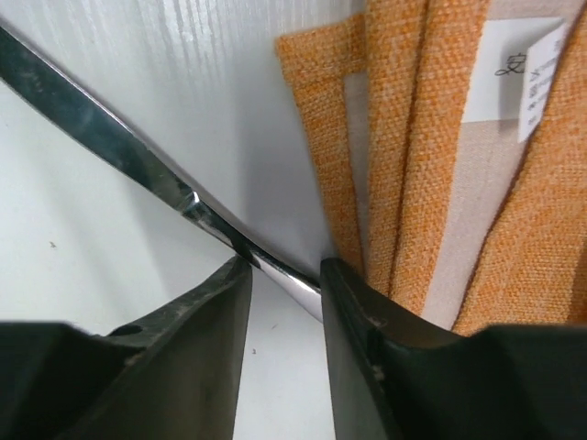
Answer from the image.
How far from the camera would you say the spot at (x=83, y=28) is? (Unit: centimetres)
9.9 centimetres
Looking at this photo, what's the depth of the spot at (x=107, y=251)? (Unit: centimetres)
14.6 centimetres
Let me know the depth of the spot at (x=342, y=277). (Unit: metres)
0.112 metres
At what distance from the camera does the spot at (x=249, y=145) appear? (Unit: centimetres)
11.8 centimetres
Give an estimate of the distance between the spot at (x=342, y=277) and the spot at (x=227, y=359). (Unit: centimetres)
4.1 centimetres
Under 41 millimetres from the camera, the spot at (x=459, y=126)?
no
